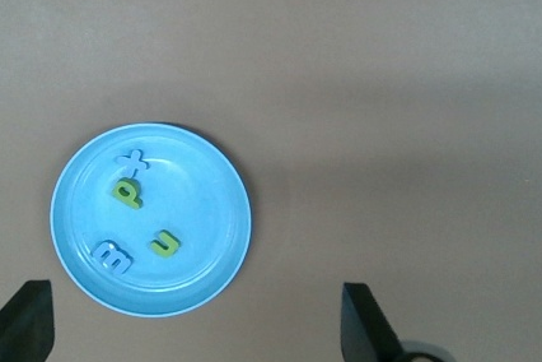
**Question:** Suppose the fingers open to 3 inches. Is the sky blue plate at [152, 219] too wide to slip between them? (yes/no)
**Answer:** Yes.

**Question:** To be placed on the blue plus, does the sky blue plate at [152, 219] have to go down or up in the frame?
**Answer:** Up.

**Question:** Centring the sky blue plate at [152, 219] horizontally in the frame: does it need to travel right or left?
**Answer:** Right.

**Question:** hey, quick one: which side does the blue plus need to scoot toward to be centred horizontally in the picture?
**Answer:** Right.

